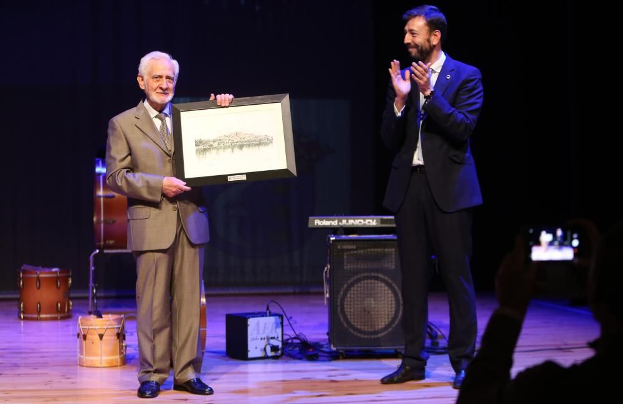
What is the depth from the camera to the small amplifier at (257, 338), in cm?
872.7
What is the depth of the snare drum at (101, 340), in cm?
840.6
